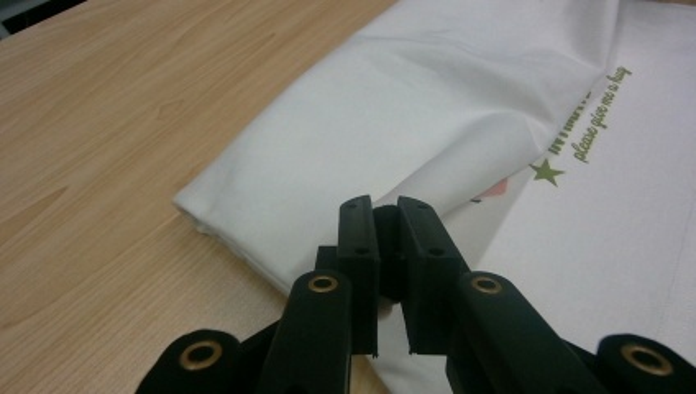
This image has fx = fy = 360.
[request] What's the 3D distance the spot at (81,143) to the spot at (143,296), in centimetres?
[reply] 12.0 centimetres
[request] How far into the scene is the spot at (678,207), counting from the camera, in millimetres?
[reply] 166 millimetres
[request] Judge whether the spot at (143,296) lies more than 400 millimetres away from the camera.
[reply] no
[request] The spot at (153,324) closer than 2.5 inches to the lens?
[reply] no
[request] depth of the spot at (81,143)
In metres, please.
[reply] 0.215 metres
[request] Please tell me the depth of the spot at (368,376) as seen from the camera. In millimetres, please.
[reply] 115 millimetres
